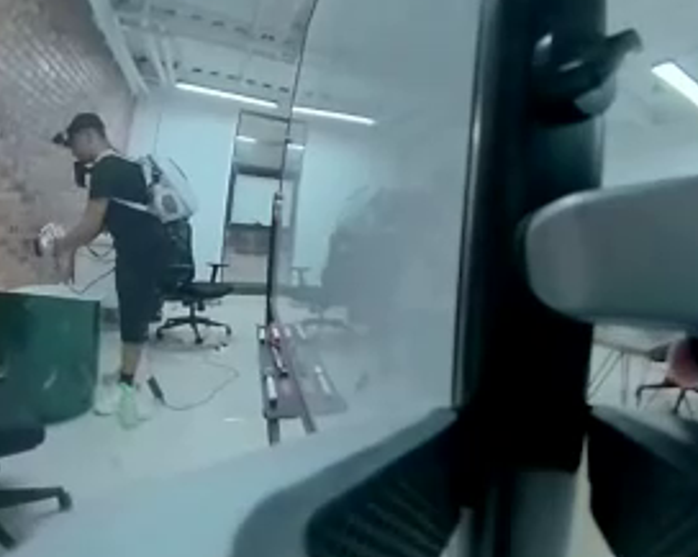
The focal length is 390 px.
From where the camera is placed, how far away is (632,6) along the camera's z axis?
1658mm

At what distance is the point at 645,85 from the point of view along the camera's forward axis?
2.542 m

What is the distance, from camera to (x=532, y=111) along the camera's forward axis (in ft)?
0.238

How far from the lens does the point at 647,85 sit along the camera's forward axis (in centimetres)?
252.9

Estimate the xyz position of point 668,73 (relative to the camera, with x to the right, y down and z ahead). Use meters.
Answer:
(2.056, -1.395, 1.741)

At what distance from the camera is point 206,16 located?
295.9cm

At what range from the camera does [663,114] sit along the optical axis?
2867mm

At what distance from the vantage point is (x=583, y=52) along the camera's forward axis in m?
0.065

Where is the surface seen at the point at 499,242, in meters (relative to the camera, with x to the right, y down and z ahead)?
(0.032, -0.007, 0.079)

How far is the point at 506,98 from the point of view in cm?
7.4

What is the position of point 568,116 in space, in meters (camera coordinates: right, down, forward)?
(0.047, -0.036, 0.071)

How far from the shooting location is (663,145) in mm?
2918
